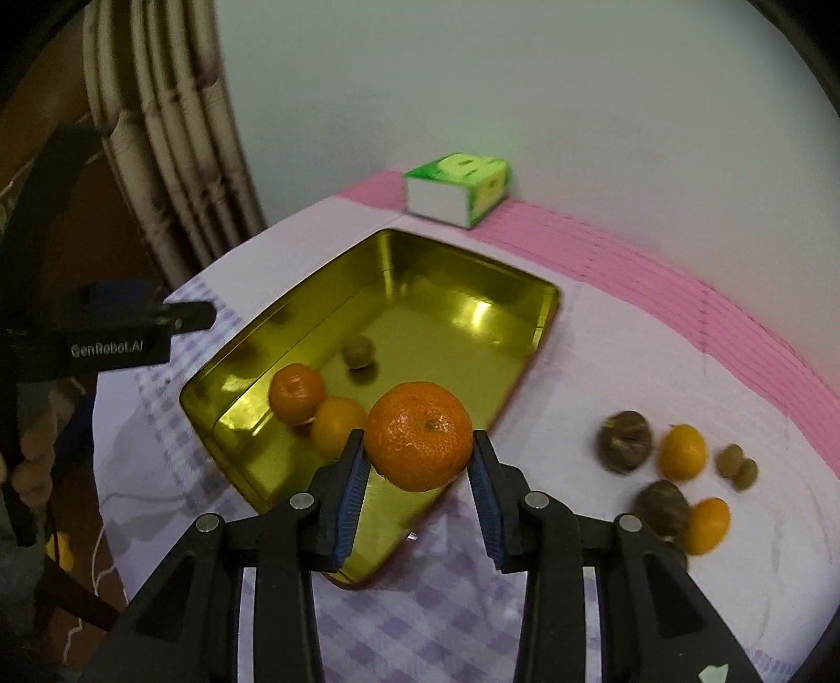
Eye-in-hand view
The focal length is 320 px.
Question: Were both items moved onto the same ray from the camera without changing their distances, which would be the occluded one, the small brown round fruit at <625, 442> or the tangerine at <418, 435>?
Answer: the small brown round fruit

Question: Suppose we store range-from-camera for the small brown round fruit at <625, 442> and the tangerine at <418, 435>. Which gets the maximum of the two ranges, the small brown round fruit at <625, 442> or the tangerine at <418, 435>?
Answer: the small brown round fruit

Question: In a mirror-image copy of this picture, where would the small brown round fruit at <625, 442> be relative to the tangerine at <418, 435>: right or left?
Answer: left

